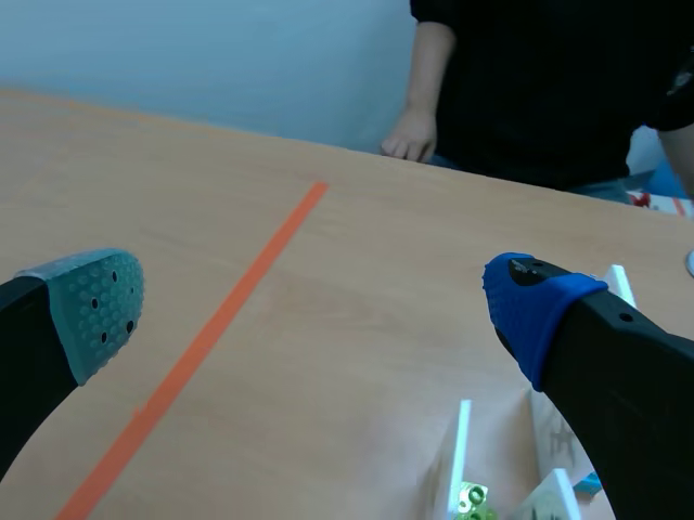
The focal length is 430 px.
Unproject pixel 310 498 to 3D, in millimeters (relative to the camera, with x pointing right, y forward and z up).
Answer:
(-31, 299, -172)

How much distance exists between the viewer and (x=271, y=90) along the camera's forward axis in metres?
1.006

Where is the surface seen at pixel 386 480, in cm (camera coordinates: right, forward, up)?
(2.4, 31.0, -16.4)

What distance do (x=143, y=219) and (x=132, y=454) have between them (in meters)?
0.294

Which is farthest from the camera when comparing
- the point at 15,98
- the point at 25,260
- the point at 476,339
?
the point at 15,98

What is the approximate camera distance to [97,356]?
95 mm

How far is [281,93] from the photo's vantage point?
1.019m

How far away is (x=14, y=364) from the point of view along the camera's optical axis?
0.076 m

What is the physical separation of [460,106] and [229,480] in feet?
2.262

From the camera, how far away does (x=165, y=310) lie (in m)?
0.416

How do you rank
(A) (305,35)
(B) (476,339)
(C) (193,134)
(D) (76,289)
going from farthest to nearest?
1. (A) (305,35)
2. (C) (193,134)
3. (B) (476,339)
4. (D) (76,289)

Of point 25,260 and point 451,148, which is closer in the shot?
point 25,260

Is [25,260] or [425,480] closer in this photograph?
[425,480]

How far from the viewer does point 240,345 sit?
39.0 centimetres

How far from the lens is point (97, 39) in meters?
0.818

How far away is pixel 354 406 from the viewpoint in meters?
0.350

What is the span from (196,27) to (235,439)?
854 mm

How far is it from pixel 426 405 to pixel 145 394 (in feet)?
0.771

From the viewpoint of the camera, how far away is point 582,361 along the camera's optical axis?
0.266ft

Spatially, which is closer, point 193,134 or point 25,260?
point 25,260

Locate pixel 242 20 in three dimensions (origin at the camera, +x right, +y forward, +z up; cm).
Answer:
(-23.3, 87.9, 49.9)

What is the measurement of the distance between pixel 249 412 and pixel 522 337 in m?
0.294

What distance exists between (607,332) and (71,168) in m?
0.699
